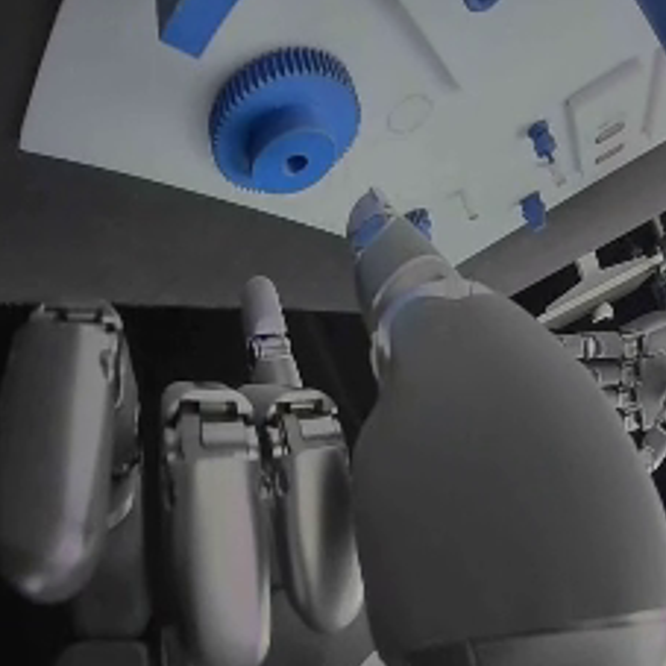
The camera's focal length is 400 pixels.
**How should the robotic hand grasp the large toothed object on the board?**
It should grip the raised cylindrical hub in the centre, keeping the fingers clear of the teeth around the rim.

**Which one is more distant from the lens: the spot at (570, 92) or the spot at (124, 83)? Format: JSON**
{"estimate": "spot at (570, 92)"}

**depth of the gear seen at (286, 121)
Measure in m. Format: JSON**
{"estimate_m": 0.131}

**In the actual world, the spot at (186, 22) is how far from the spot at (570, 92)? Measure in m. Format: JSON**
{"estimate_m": 0.210}

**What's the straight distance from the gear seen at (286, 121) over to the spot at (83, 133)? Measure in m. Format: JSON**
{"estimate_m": 0.075}

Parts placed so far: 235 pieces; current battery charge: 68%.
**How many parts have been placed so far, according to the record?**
According to the record, 235 pieces have been placed so far.

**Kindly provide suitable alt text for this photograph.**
A grey robotic hand in front of a white board that holds a blue gear and other small blue components.

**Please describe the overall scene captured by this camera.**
A metallic grey robotic hand with several jointed fingers occupies the lower part of the view. Beyond it lies a pale board bearing a large blue gear and several smaller blue parts, while part of what appears to be another mechanical hand is visible at the right edge.

